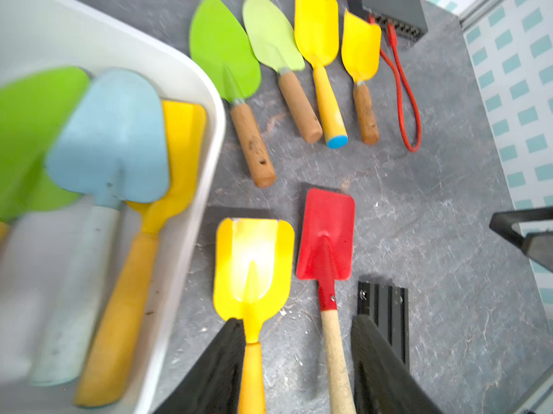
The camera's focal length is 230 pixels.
- Would the NumPy slice img[:, img.shape[1] // 2:] include the orange-handled shovel near (182,144)?
- no
- If the gripper moved right, as seen from its wrist camera, would that carry it toward the blue shovel near (114,136)?
- no
- From the camera's view, which way should the gripper move to get away from the blue shovel near (114,136): right or left?
- right
- If the orange-handled shovel near (182,144) were knocked straight sideways toward the closer of the photo's left and right edges, which edge would it head for, right or left?
- left
